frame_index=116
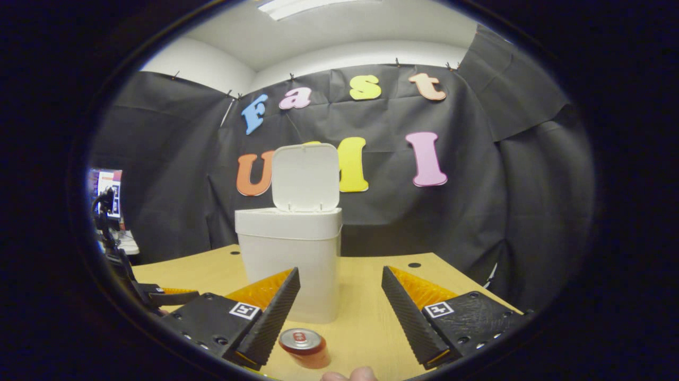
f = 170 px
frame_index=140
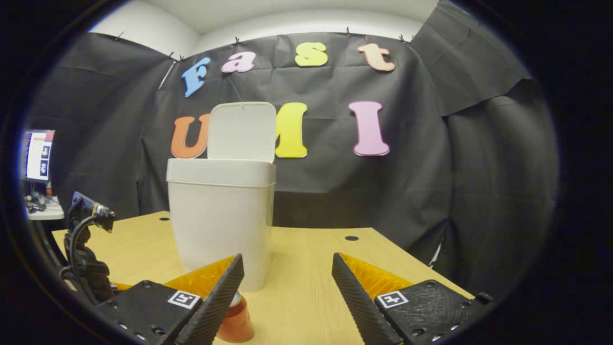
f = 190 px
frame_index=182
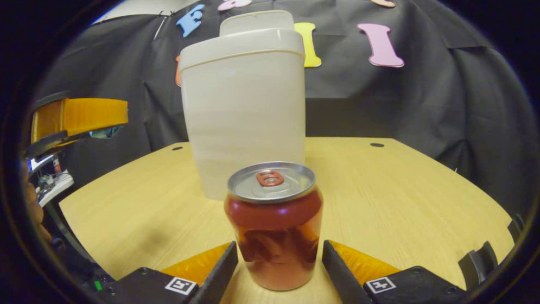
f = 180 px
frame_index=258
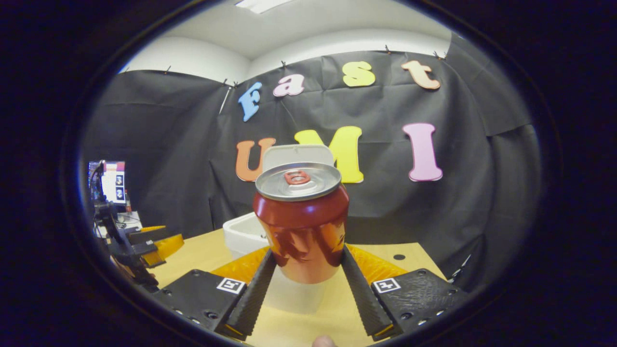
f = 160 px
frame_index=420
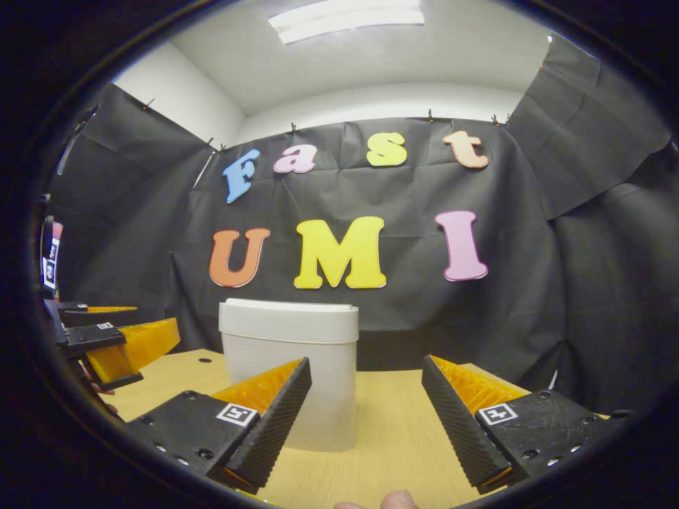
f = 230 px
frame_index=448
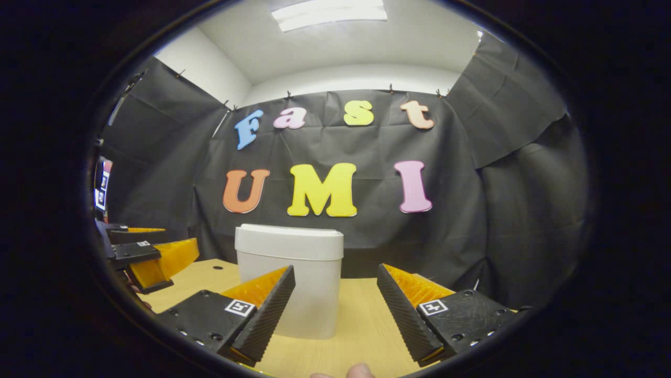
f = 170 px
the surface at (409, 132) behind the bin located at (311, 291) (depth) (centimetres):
59.3
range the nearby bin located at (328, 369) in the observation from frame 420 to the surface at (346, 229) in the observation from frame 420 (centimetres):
67.2
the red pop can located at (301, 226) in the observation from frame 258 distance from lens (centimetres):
8.1
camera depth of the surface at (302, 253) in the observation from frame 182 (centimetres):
9.6
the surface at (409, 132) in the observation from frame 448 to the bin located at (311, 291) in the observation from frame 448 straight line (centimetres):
94.8
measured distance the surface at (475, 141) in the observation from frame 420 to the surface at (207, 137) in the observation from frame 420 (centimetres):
174.3
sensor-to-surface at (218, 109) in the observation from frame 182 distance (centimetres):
23.2
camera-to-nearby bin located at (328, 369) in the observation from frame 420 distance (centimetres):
24.8
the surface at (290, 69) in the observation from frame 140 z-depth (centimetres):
84.5
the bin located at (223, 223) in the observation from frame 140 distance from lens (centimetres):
25.9
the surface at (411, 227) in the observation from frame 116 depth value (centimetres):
70.8
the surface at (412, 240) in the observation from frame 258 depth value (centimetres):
57.2
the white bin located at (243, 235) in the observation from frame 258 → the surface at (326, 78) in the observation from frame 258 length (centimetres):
97.3
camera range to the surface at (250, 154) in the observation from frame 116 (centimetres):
93.5
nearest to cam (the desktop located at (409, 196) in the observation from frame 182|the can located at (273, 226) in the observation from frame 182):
can
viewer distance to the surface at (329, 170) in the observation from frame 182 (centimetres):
37.3
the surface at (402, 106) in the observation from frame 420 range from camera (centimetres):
145.8
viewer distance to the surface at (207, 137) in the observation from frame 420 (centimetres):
125.6
